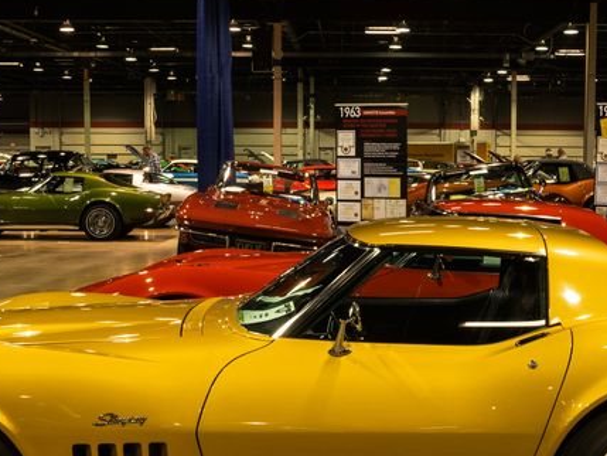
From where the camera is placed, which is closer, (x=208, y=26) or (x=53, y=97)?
(x=208, y=26)

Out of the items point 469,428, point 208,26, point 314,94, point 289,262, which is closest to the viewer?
point 469,428

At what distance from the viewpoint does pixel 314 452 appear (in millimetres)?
3573

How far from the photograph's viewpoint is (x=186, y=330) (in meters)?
3.96

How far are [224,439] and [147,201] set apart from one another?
17041 mm

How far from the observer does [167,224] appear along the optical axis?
24399 mm

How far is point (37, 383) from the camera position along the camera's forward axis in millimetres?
3676

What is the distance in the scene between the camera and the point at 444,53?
37.7 metres

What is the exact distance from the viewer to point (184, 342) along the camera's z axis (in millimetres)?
3813

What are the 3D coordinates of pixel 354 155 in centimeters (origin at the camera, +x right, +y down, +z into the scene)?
(60, -84, 1194)

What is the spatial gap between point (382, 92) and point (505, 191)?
3378 cm

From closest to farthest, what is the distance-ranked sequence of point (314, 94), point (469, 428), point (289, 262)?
1. point (469, 428)
2. point (289, 262)
3. point (314, 94)

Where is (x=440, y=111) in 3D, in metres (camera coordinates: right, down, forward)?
(7.20, -6.08, 53.46)

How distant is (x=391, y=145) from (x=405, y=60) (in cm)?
2781

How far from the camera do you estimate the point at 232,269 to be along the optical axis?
23.0 feet

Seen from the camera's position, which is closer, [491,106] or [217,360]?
[217,360]

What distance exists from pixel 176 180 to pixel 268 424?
23.5m

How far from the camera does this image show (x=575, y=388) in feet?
11.7

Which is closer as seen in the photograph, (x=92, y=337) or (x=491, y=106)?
(x=92, y=337)

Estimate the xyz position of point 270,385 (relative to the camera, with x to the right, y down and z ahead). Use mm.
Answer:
(-116, 565, 3611)

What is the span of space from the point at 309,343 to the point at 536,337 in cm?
84

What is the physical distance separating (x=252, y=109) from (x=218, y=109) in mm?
36797

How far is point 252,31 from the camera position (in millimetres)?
33112
